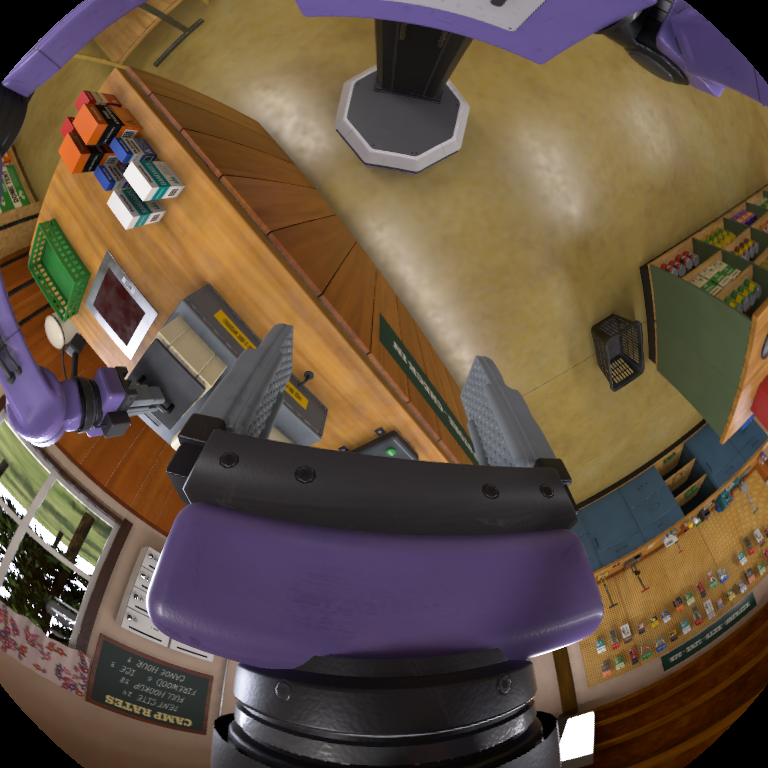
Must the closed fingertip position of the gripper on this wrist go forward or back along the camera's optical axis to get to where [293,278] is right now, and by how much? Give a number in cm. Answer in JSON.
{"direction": "forward", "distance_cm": 33.9}

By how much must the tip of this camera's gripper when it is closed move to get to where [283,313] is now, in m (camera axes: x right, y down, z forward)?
(-0.191, -0.123, 0.375)

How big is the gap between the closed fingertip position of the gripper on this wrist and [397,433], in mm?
547

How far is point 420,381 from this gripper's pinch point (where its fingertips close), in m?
0.744

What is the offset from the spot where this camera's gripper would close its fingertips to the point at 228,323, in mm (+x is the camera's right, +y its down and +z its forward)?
(-289, -101, 334)

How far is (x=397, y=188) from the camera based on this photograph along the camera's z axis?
1.113 metres

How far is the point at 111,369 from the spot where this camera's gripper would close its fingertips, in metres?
0.362

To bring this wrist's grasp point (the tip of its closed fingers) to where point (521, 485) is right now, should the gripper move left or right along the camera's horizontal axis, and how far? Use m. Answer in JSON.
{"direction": "right", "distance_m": 0.036}

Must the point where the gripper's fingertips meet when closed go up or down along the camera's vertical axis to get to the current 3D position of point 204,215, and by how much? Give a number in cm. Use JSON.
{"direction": "up", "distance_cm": 29.8}

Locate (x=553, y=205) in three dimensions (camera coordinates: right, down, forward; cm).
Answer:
(84.6, -89.1, 110.7)

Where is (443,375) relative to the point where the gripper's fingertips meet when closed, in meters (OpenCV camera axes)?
(0.287, -0.030, 1.240)

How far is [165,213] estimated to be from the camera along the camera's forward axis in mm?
390

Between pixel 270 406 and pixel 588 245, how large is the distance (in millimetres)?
1763

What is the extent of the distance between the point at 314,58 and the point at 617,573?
16.191ft

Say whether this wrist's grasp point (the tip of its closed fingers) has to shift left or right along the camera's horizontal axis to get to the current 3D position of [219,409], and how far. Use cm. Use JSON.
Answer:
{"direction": "left", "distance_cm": 5.1}

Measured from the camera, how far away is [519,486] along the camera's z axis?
6.7 cm

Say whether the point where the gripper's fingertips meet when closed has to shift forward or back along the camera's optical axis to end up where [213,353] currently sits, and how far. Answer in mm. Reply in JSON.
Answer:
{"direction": "forward", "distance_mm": 302}

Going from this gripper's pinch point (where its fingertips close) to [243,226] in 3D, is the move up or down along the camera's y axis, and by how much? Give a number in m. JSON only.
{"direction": "up", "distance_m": 0.268}

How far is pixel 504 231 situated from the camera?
3.970ft

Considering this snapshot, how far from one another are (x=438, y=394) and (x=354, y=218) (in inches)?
34.37
